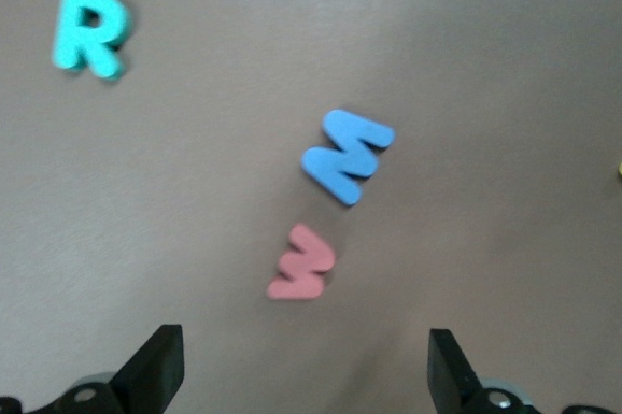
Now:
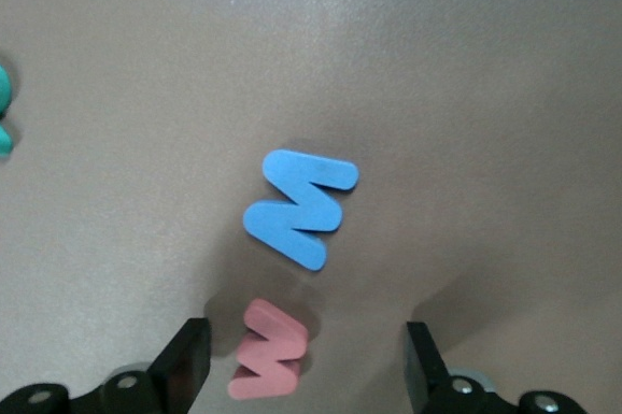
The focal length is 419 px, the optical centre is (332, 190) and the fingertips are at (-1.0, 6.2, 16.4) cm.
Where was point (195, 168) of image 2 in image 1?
[268, 114]
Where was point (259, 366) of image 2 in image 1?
[295, 273]
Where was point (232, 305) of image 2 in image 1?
[280, 225]
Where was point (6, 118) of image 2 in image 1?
[124, 50]
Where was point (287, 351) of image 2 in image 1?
[319, 264]
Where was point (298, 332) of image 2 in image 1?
[329, 252]
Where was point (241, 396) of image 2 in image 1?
[276, 296]
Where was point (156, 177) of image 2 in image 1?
[236, 117]
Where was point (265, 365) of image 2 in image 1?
[299, 273]
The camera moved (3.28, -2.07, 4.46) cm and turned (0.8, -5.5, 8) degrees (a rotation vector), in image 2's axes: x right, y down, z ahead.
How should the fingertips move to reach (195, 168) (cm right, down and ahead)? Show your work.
In image 1: (268, 114)
Lens distortion: small
Without the rotation = (268, 114) rotated by (-0.8, 5.5, -8) degrees = (299, 128)
Parallax in x = 299 - 195 = 104 px
Pixels from centre = 299 - 332 = -33 px
Depth = (focal length * move right - pixels from centre * move ahead) / parallax = (419 * 3.28 - (-33) * 4.46) / 104 = (1374.32 - (-147.18)) / 104 = 1521.5 / 104 = 14.6 cm
Right of the camera = (x - centre x) * depth / focal length = (195 - 332) * 14.6 / 419 = -4.8 cm
Down from the camera = (y - centre y) * depth / focal length = (168 - 190) * 14.6 / 419 = -0.8 cm
From the fingertips = (right, down, depth) - fingertips = (-4.8, -0.8, 14.6) - (-1.0, 6.2, 16.4) = (-3.8, -7.0, -1.8) cm
Between the fingers? no
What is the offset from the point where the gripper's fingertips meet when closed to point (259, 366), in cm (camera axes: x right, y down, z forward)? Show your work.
In image 1: (295, 273)
Lens distortion: small
Without the rotation = (295, 273) rotated by (-0.8, 5.5, -8) degrees = (347, 280)
Parallax in x = 347 - 259 = 88 px
Pixels from centre = 347 - 332 = 15 px
Depth = (focal length * move right - pixels from centre * move ahead) / parallax = (419 * 3.28 - 15 * 4.46) / 88 = (1374.32 - 66.9) / 88 = 1307.42 / 88 = 14.9 cm
Right of the camera = (x - centre x) * depth / focal length = (259 - 332) * 14.9 / 419 = -2.6 cm
Down from the camera = (y - centre y) * depth / focal length = (366 - 190) * 14.9 / 419 = 6.3 cm
From the fingertips = (right, down, depth) - fingertips = (-2.6, 6.3, 14.9) - (-1.0, 6.2, 16.4) = (-1.6, 0.1, -1.5) cm
Between the fingers? yes
